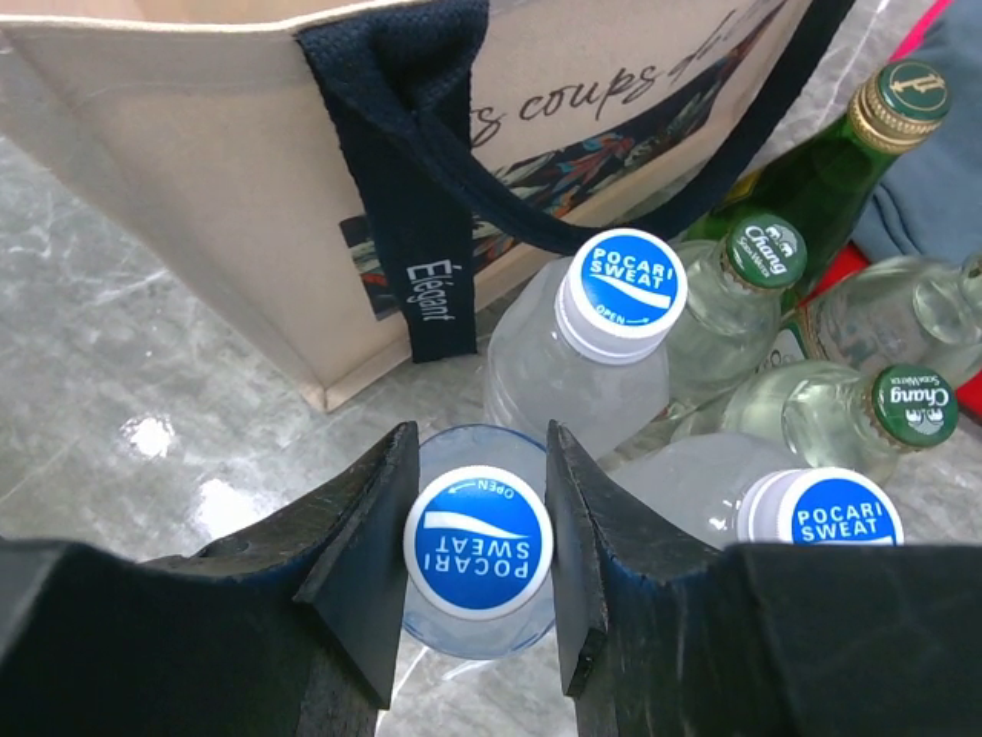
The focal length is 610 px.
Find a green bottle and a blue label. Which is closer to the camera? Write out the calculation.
Green bottle: at (820, 185), depth ~ 23.4 cm
Blue label: at (629, 275), depth ~ 14.8 cm
Depths: 14.8 < 23.4
Closer: blue label
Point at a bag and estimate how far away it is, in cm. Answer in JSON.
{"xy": [178, 114], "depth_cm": 13.0}
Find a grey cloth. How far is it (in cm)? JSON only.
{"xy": [925, 206], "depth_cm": 34.2}
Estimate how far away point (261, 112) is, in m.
0.14
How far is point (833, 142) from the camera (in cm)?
21.9
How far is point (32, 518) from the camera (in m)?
0.32
